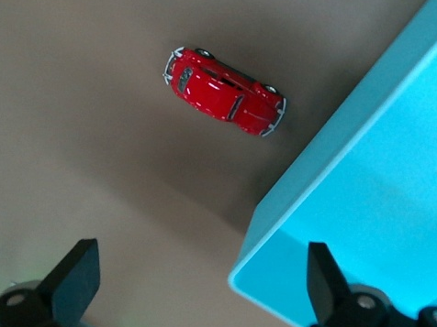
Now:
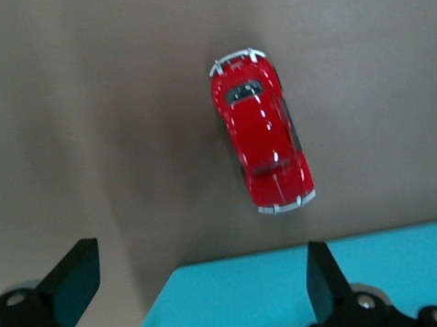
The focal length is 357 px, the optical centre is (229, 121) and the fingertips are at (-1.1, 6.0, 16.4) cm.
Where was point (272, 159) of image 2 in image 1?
[233, 103]
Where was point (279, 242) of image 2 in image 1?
[298, 143]
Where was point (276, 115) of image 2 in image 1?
[212, 77]
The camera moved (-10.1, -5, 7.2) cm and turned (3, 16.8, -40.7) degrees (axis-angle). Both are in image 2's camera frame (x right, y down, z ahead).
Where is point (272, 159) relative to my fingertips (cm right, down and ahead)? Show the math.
Same point in image 1: (233, 103)
Lens distortion: small
Without the rotation = (233, 103) rotated by (-3, -16.8, 40.7) degrees = (139, 90)
Parallax in x = 139 − 272 = -133 px
Pixels from centre = 139 − 229 = -90 px
Depth = (focal length × move right − pixels from centre × move ahead) ÷ parallax = (357 × (-10.1) − (-90) × 7.2) ÷ (-133) = (-3605.7 − (-648)) ÷ (-133) = -2957.7 ÷ (-133) = 22.2 cm
Right of the camera = (x − centre x) × depth ÷ focal length = (272 − 229) × 22.2 ÷ 357 = 2.7 cm
Down from the camera = (y − centre y) × depth ÷ focal length = (159 − 121) × 22.2 ÷ 357 = 2.4 cm
From the fingertips = (right, down, depth) − fingertips = (2.7, 2.4, 22.2) − (-1.1, 6.0, 16.4) = (3.8, -3.6, 5.8) cm
Would closing now pinch that exact spot? no
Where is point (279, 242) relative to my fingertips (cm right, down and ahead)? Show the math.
Same point in image 1: (298, 143)
Lens distortion: small
Without the rotation = (298, 143) rotated by (-3, -16.8, 40.7) degrees = (163, 164)
Parallax in x = 163 − 279 = -116 px
Pixels from centre = 163 − 229 = -66 px
Depth = (focal length × move right − pixels from centre × move ahead) ÷ parallax = (357 × (-10.1) − (-66) × 7.2) ÷ (-116) = (-3605.7 − (-475.2)) ÷ (-116) = -3130.5 ÷ (-116) = 27.0 cm
Right of the camera = (x − centre x) × depth ÷ focal length = (279 − 229) × 27.0 ÷ 357 = 3.8 cm
Down from the camera = (y − centre y) × depth ÷ focal length = (242 − 121) × 27.0 ÷ 357 = 9.2 cm
From the fingertips = (right, down, depth) − fingertips = (3.8, 9.2, 27.0) − (-1.1, 6.0, 16.4) = (4.9, 3.2, 10.6) cm
Would closing now pinch that exact spot? no
